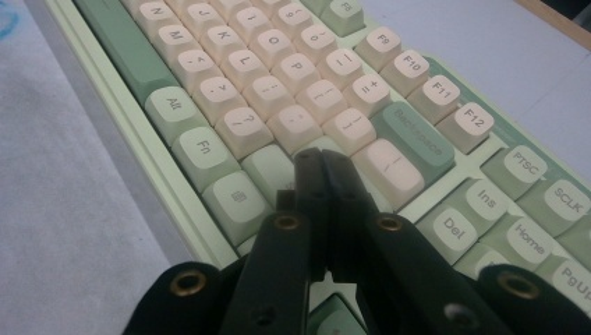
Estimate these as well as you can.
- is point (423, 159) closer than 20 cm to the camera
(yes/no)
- yes
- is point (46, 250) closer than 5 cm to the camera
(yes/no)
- no
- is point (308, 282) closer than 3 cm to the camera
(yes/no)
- no
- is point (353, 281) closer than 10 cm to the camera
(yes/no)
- yes
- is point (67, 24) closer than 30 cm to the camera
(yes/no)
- yes
